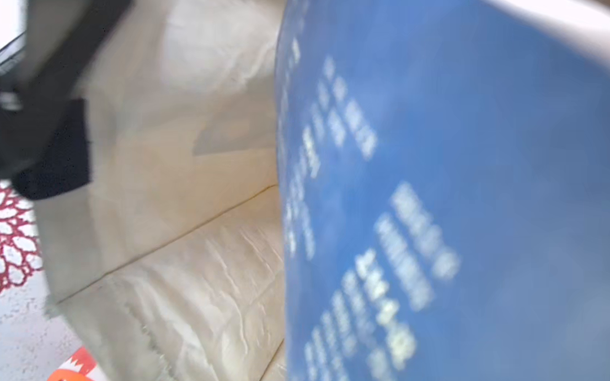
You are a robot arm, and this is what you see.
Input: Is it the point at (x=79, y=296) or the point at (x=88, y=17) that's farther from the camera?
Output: point at (x=79, y=296)
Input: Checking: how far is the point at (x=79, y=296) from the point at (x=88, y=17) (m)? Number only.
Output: 0.12
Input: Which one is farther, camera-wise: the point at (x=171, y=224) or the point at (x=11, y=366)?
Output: point at (x=11, y=366)
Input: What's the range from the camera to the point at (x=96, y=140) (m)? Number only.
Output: 0.18
